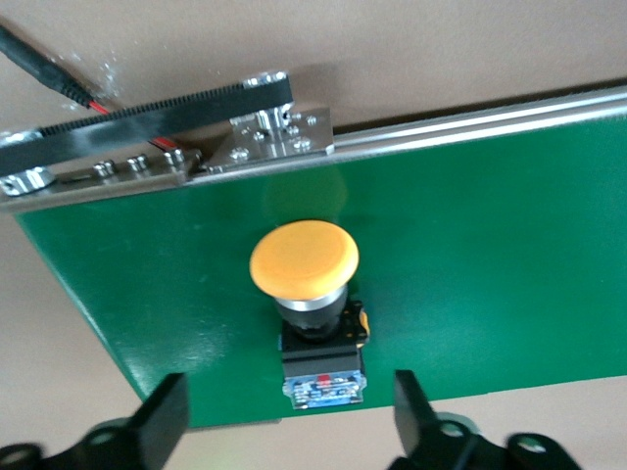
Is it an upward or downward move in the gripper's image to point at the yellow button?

up

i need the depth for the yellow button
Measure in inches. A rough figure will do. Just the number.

6

